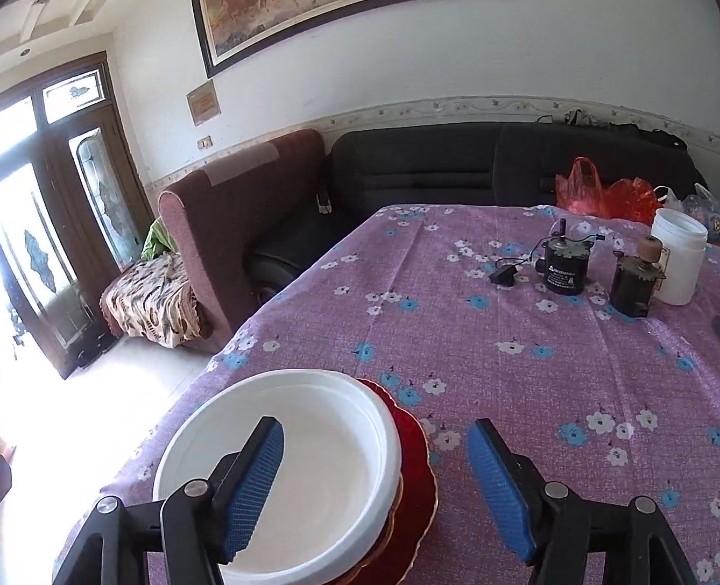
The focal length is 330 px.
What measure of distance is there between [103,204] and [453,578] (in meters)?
3.40

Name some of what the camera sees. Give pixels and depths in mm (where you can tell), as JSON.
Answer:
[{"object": "bowl", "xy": [320, 470], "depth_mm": 195}, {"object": "red plates", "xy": [412, 507], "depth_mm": 159}, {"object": "white jar", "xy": [678, 260]}]

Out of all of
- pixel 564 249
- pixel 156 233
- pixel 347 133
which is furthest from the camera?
pixel 156 233

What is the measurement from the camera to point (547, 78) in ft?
3.67

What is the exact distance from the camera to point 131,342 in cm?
205.4

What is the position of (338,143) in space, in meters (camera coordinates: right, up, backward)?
(-0.114, 0.777, -1.593)

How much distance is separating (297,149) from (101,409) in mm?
1913

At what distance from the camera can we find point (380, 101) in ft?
5.09

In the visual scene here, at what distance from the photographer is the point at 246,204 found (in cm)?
135.5

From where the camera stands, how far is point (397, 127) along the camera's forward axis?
4.908 feet

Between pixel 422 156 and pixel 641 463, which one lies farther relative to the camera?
pixel 422 156

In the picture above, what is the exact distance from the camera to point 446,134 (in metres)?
1.35

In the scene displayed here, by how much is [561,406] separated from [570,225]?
0.39 meters

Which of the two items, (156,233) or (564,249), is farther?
(156,233)

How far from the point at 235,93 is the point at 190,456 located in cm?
231.7

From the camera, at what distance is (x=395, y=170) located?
146.5cm

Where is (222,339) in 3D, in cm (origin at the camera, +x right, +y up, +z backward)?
(-67.2, -21.3, -150.3)

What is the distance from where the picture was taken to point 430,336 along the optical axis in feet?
1.11
